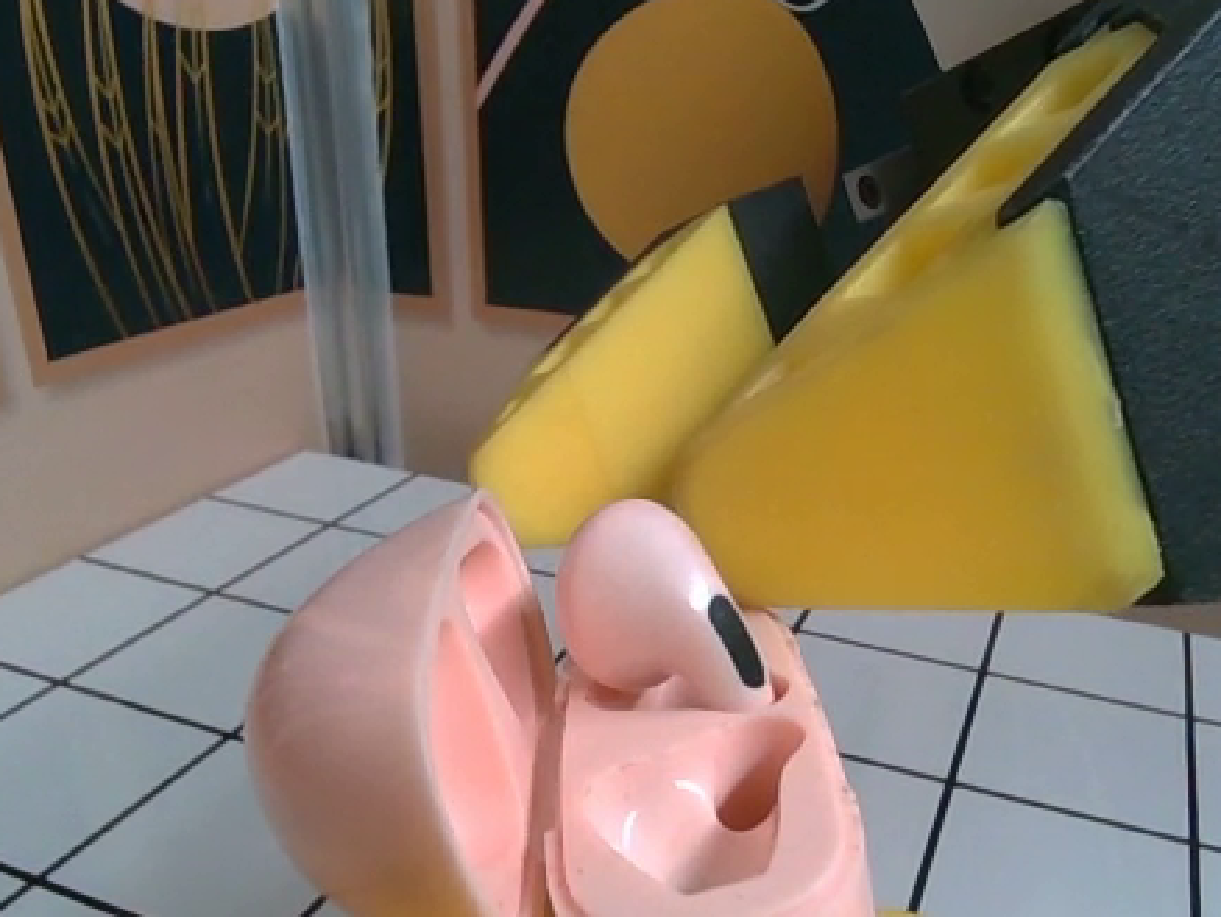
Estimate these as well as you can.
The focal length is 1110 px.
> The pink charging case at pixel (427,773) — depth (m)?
The pink charging case at pixel (427,773) sits about 0.061 m away.
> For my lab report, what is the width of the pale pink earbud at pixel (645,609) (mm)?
The pale pink earbud at pixel (645,609): about 13 mm.
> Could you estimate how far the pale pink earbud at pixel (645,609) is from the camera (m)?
Around 0.083 m.
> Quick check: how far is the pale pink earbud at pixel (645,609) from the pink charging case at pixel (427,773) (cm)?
The distance is about 2.6 cm.
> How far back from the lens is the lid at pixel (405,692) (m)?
About 0.063 m from the camera.
